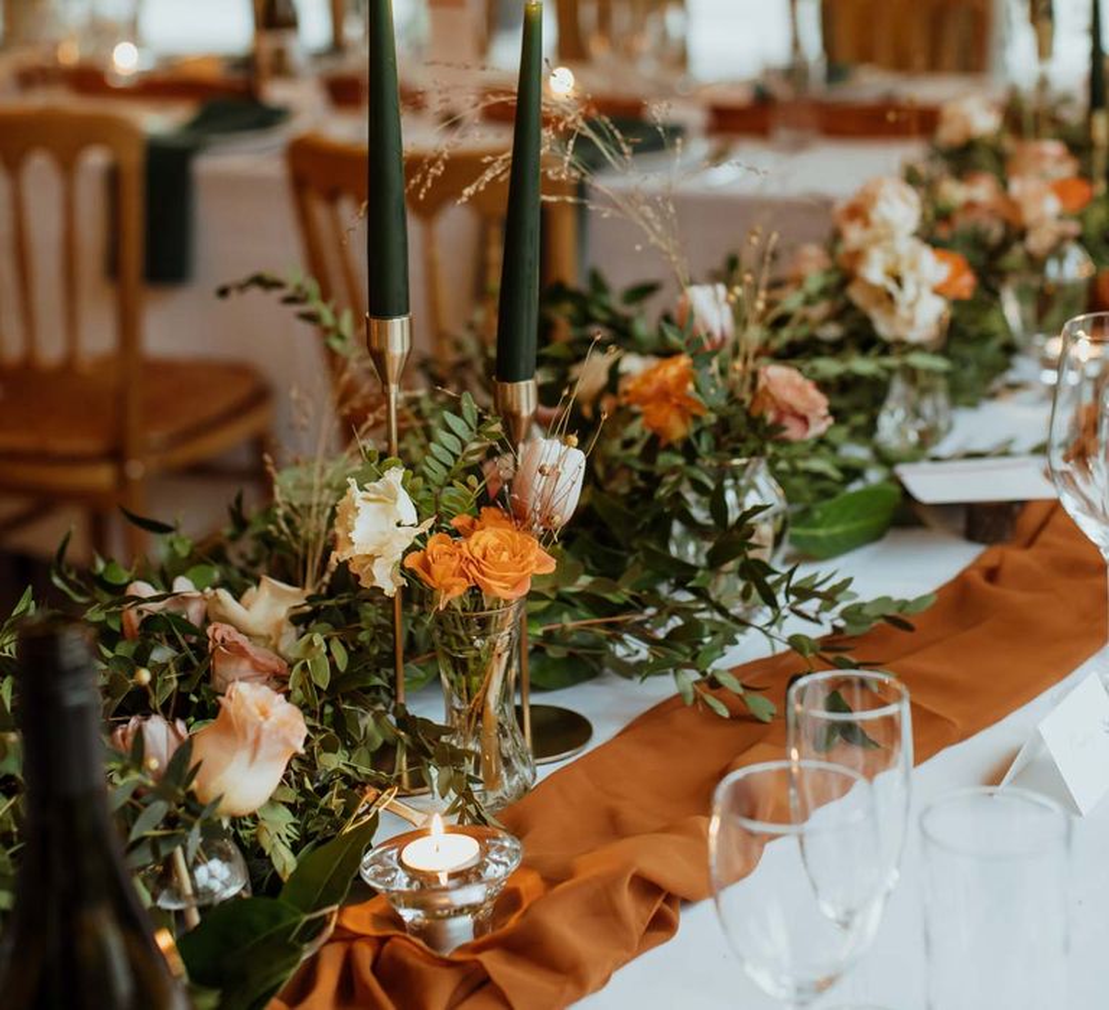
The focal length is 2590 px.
> camera-to-gold candlestick holder at (392, 371) minus camera-to-wine glass at (861, 742)? Use feet. Roughly is fine. Format: JSON
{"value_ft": 1}
> Need the farther of the white place card at (978, 481) and the linen napkin on table at (179, 181) from the camera. Format: JSON
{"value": "linen napkin on table"}
> Is the small glass vase at (485, 697) farther from the camera than the empty glass at (796, 873)? Format: JSON
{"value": true}
> Is pixel (451, 654) nearer the camera than pixel (721, 198) is? Format: JSON
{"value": true}
